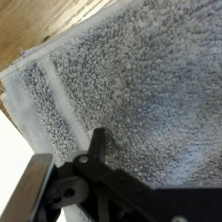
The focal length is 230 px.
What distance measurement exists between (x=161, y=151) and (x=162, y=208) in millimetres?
95

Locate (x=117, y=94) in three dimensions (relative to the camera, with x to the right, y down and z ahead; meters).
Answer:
(0.005, -0.012, 0.165)

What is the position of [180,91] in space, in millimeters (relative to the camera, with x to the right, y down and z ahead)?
(48, -14, 152)

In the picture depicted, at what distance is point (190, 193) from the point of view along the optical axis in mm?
90

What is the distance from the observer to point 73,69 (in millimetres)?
169

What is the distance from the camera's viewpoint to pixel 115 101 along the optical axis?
16.6 centimetres

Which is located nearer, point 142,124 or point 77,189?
point 77,189

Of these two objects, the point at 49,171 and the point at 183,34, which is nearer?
the point at 49,171

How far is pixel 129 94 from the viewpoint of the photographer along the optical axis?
16.2cm

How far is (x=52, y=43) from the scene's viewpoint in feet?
0.562

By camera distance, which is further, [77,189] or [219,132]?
[219,132]

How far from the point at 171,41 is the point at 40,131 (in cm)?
12.1

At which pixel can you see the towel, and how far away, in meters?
[165, 77], 0.152 meters

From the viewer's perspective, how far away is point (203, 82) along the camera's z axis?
0.147 metres

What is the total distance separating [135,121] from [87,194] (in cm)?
6.8

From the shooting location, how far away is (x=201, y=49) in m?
0.143

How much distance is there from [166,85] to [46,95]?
0.092 meters

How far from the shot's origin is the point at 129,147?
6.72 inches
